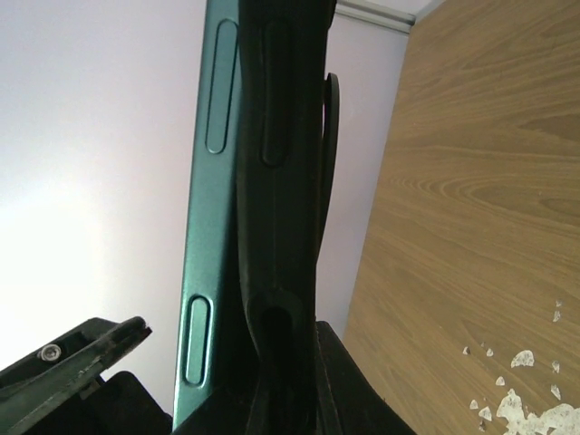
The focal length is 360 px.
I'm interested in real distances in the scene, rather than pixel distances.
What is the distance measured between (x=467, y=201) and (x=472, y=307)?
0.124 metres

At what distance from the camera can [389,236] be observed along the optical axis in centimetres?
60.7

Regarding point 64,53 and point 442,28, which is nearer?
point 442,28

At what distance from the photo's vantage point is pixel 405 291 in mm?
527

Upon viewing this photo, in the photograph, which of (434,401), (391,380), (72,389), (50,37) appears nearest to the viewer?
(72,389)

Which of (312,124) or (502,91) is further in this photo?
(502,91)

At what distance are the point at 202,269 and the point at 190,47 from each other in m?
0.708

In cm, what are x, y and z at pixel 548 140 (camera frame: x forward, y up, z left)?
(32.3, 7.3, -23.7)

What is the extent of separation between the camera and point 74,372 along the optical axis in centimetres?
14.3

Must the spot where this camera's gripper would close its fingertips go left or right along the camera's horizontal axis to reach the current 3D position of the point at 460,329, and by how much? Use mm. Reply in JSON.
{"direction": "right", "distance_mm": 190}

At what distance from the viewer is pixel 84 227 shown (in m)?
0.685

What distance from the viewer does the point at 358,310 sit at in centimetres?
68.7

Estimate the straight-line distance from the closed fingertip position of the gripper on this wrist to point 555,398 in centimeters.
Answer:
29.6

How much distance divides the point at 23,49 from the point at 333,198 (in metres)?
0.633

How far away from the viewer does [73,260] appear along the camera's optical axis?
691 millimetres

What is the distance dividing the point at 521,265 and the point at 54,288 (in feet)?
2.561

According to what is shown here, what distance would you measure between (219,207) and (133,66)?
71.3 centimetres

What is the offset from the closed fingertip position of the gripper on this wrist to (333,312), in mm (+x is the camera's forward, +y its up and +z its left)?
(703, -177, -93)

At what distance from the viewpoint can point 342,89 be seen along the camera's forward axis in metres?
0.722

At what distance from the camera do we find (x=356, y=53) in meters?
0.714

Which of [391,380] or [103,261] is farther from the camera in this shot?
[103,261]

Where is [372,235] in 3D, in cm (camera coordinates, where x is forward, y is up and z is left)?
(68.3, -3.1, -15.5)

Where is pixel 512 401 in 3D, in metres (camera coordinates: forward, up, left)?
(0.314, -0.163, -0.198)

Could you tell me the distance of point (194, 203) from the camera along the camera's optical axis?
0.064m

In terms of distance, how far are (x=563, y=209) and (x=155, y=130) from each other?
64.2 cm

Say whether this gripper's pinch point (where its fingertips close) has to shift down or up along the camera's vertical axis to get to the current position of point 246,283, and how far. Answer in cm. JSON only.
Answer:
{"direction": "up", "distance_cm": 2.3}

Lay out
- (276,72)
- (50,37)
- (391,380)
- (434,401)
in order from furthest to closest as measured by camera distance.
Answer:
(50,37), (391,380), (434,401), (276,72)
